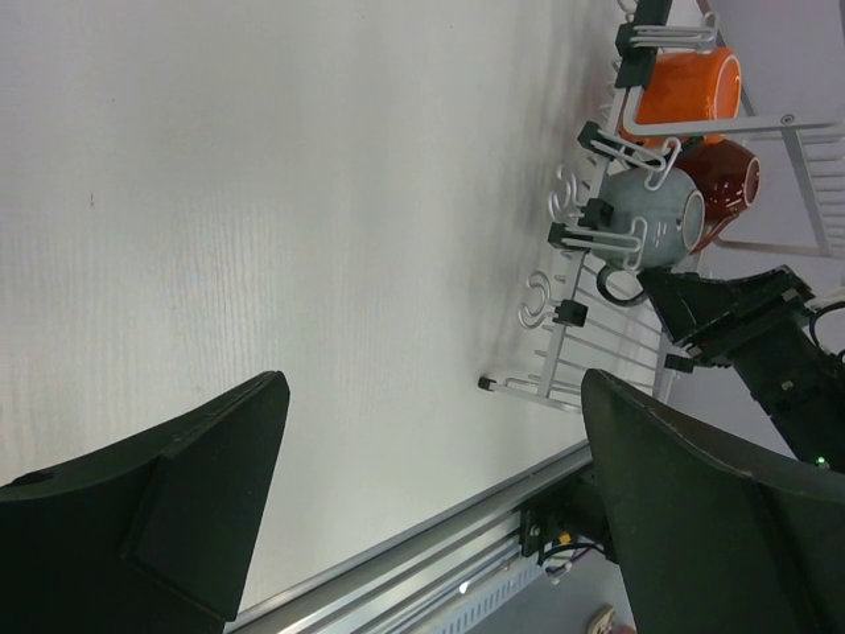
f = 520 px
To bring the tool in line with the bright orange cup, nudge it right.
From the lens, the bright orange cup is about 45.4 centimeters away.
